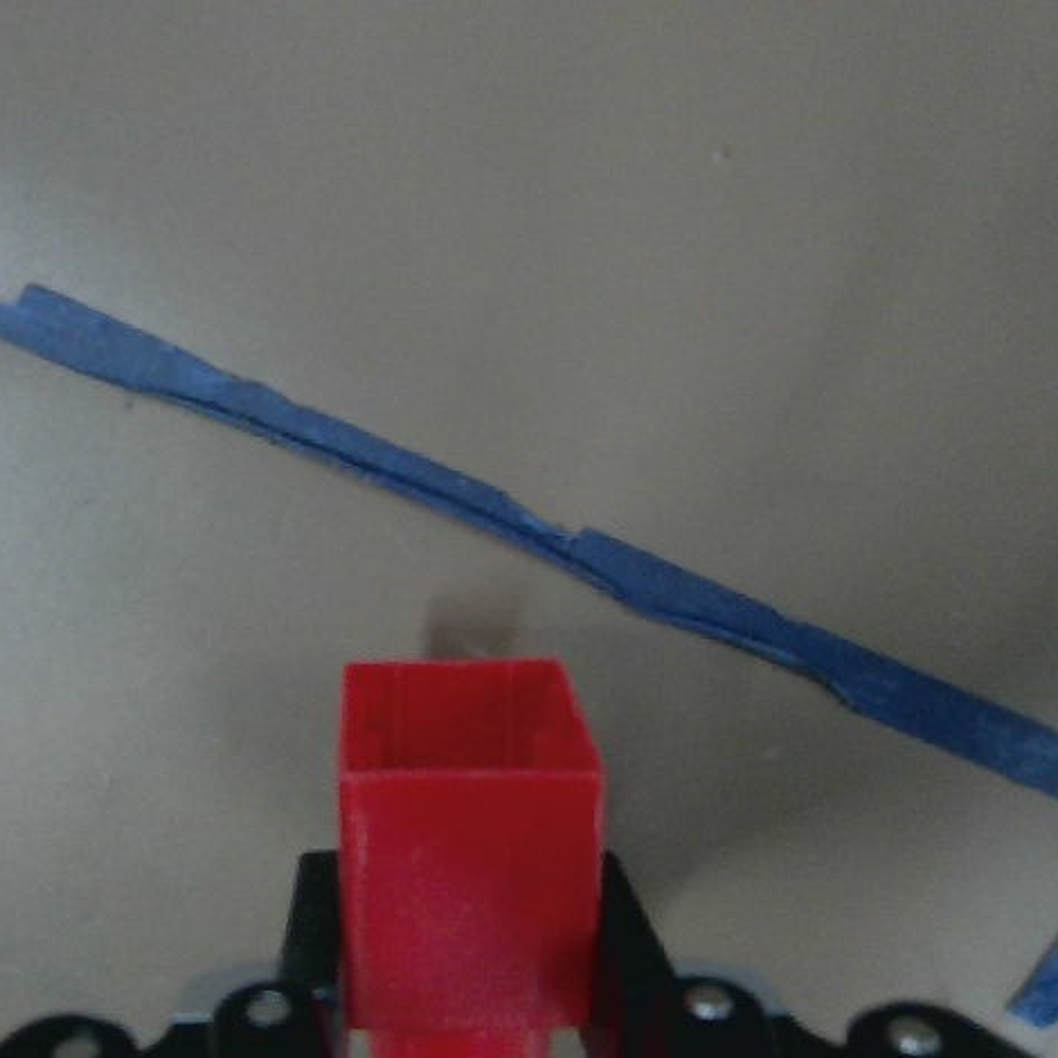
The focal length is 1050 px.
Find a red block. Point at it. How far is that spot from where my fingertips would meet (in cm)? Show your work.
Where the fingertips would meet: pixel (457, 917), depth ≈ 16.0 cm
Red block: pixel (489, 827), depth ≈ 12.6 cm
Forward = object depth - fingertip depth = 12.6 - 16.0 = -3.4 cm
Right of the fingertips ≈ 0.1 cm
Down from the fingertips ≈ -2.3 cm
Total distance = sqrt(forward^2 + right^2 + down^2) = sqrt((-3.4)^2 + 0.1^2 + (-2.3)^2) = 4.1 cm
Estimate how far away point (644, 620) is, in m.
0.159
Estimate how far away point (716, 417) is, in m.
0.150
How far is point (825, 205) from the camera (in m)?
0.141
